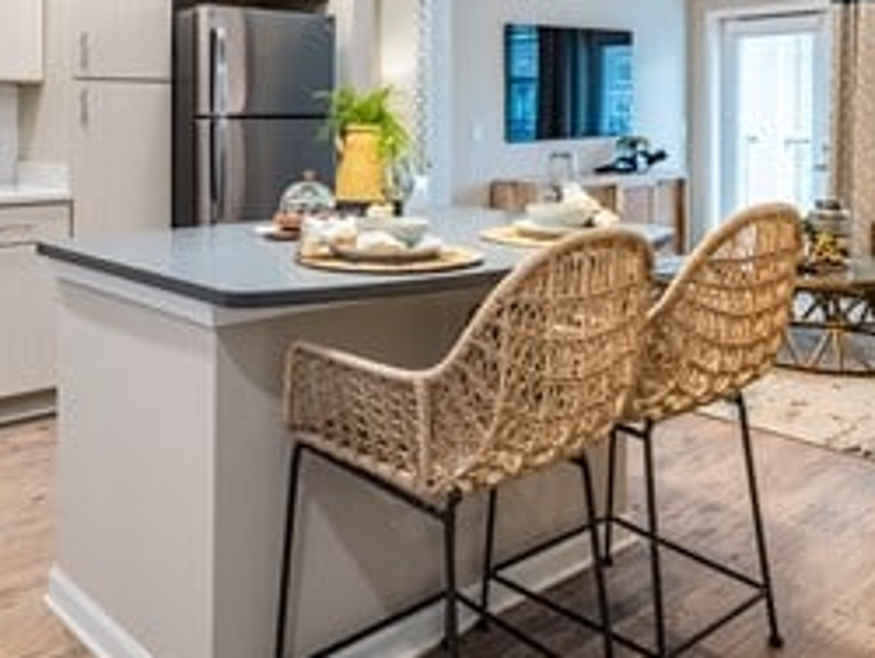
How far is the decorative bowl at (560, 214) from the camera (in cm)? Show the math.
Opposite edges: (524, 213), (594, 215)
Actual span ≈ 17.2 cm
Apparent span = sqrt((594 - 524)^2 + (215 - 213)^2) = 70 px
Focal length ≈ 1040 px
Distance = focal length * actual span / apparent span = 1040 * 17.2 / 70 = 255.5 cm
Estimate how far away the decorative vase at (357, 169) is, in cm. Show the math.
Opposite edges: (360, 124), (360, 204)
Actual span ≈ 19.6 cm
Apparent span = 204 - 124 = 80 px
Distance = focal length * actual span / apparent span = 1040 * 19.6 / 80 = 254.8 cm
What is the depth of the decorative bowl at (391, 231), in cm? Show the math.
Opposite edges: (358, 230), (429, 233)
Actual span ≈ 15.1 cm
Apparent span = sqrt((429 - 358)^2 + (233 - 230)^2) = 71 px
Distance = focal length * actual span / apparent span = 1040 * 15.1 / 71 = 221.2 cm
